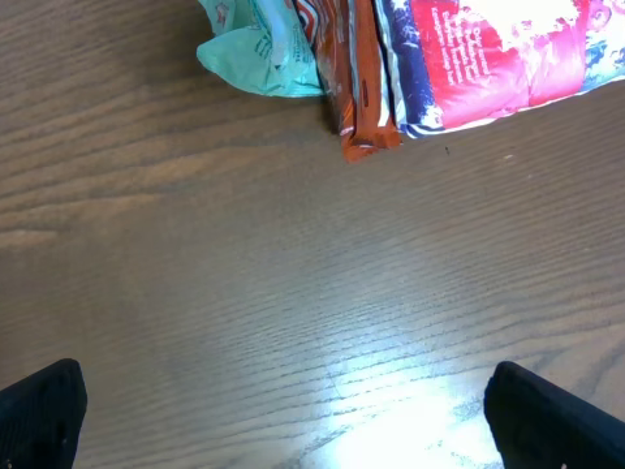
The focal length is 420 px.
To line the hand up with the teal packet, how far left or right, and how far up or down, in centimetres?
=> 1.2cm left and 6.0cm up
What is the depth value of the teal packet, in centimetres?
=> approximately 22.4cm
